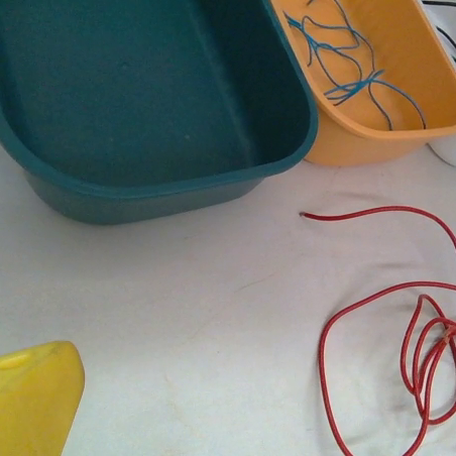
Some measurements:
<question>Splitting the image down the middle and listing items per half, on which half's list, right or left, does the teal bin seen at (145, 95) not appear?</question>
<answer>Right</answer>
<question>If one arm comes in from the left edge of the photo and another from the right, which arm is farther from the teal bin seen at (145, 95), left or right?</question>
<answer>Right</answer>
